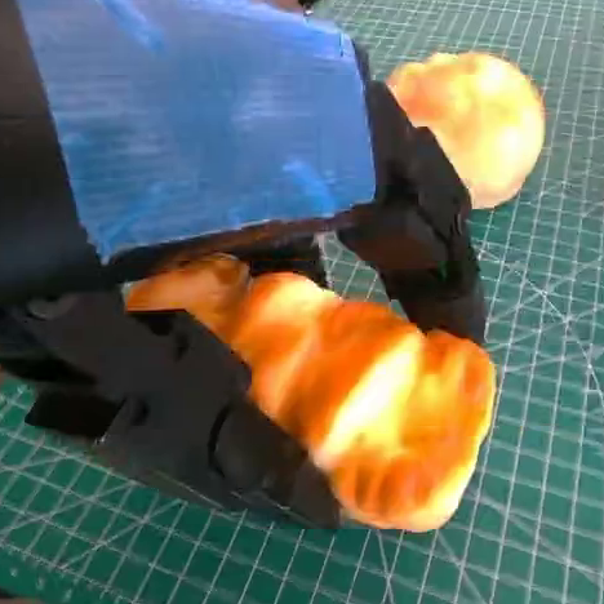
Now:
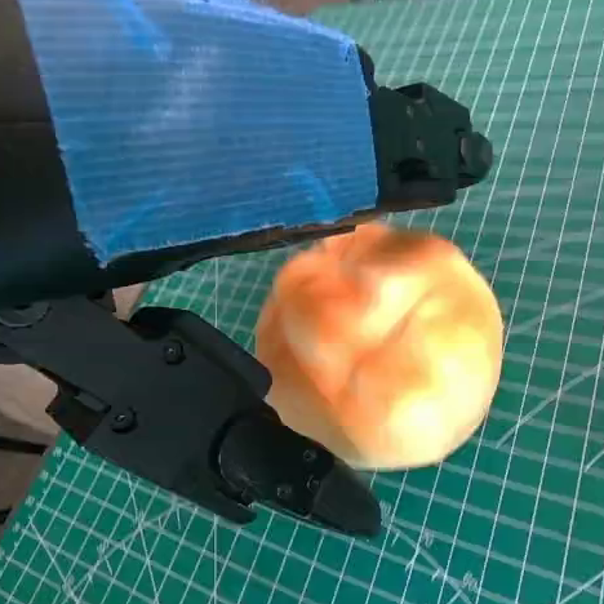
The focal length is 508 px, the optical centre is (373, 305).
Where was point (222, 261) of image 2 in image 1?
hidden
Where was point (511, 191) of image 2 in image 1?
hidden
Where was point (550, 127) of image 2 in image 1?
[543, 54]
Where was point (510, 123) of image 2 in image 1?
[515, 48]
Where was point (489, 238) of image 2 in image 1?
hidden
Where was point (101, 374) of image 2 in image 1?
on the gripper
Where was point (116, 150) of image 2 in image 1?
on the gripper
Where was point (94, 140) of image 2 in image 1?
on the gripper
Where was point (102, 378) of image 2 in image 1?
on the gripper
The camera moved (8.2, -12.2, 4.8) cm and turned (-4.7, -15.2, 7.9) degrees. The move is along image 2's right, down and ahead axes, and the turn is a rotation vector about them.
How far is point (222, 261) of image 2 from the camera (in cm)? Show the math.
Match in image 1: hidden, so can't triangulate
Depth by eye: about 23.2 cm
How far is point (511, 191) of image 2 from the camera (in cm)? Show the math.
Match in image 1: hidden, so can't triangulate
Depth by eye: about 20.2 cm
